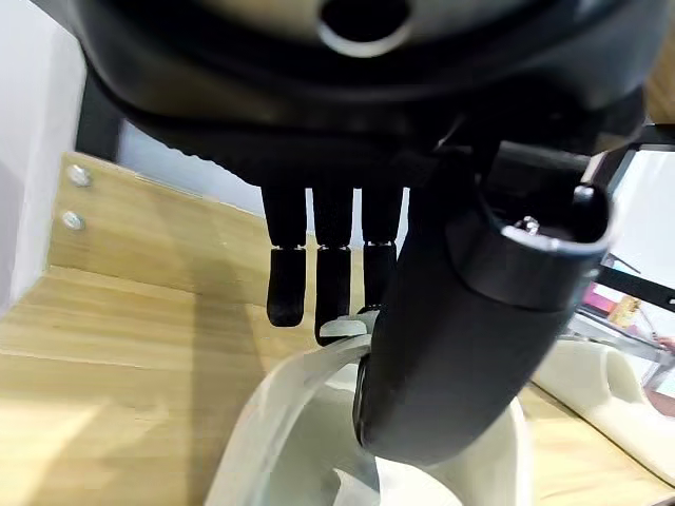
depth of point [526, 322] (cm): 5.6
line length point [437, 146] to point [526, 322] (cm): 3.5
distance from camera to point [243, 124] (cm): 5.6
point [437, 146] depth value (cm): 5.7
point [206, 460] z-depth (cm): 11.6
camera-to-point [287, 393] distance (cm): 11.8
